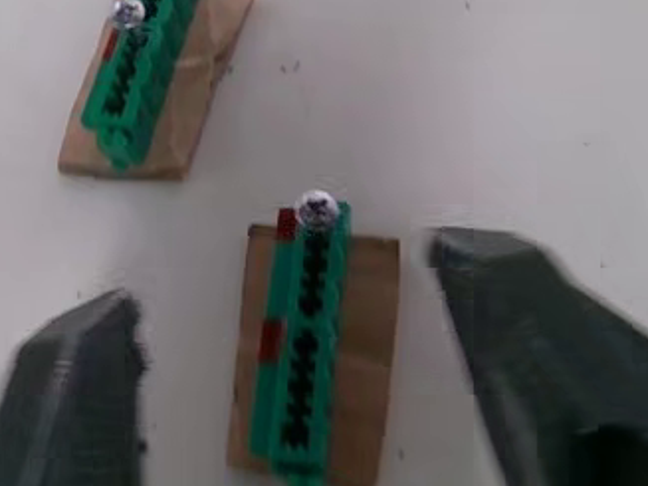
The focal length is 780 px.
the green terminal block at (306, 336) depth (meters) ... 0.12
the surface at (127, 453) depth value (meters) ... 0.10
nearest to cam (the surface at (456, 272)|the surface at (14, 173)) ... surface at (456, 272)
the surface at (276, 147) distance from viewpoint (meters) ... 0.14
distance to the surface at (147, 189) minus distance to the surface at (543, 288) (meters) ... 0.04
